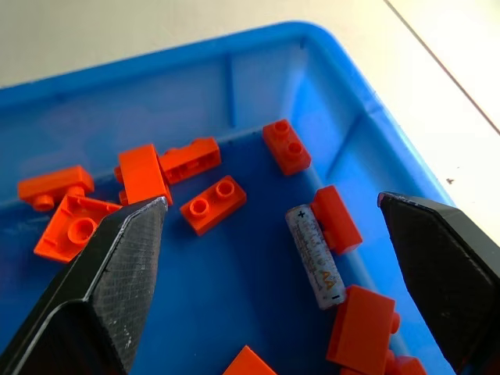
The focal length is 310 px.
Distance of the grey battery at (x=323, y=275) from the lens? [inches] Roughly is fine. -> 5 in.
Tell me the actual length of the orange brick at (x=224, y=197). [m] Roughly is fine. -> 0.03 m.
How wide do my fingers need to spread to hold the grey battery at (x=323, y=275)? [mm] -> 13 mm.
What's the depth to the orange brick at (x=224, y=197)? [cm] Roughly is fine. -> 15 cm.
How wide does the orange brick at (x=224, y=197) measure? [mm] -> 17 mm.
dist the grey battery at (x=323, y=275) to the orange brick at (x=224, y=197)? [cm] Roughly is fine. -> 6 cm.
